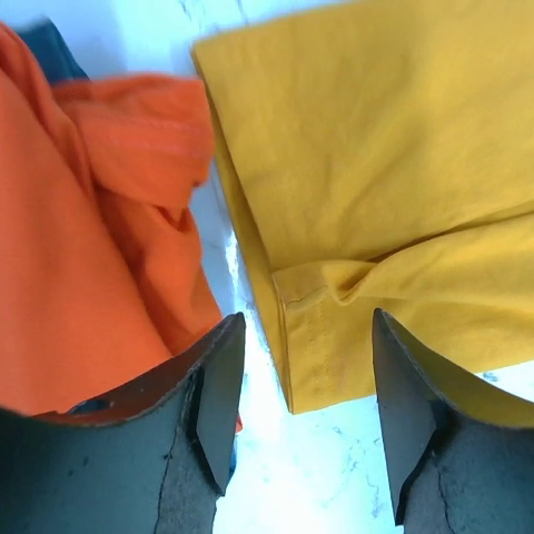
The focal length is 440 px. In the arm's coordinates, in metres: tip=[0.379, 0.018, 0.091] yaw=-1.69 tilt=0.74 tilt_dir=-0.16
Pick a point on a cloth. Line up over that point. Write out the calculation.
Cloth: at (443, 164)
Where the gripper would land: (303, 292)
Offset right in the picture: about 0.074 m
Offset up in the picture: about 0.061 m
Picture right, in the arm's axes = (cos(yaw), sin(yaw)) = (cos(-1.69), sin(-1.69)) = (-0.119, -0.993)
Picture up, in the arm's axes = (-sin(yaw), cos(yaw)) = (0.993, -0.119)
Move = offset right * picture right + offset up * picture up = 0.074 * (-0.119, -0.993) + 0.061 * (0.993, -0.119) = (0.052, -0.081) m
Goal = tip + move = (0.379, 0.018) + (0.052, -0.081) = (0.431, -0.063) m
Length of the move = sqrt(0.052^2 + (-0.081)^2) = 0.096 m
Lined up before the move (within 0.02 m)? 0.096 >= 0.02, so no
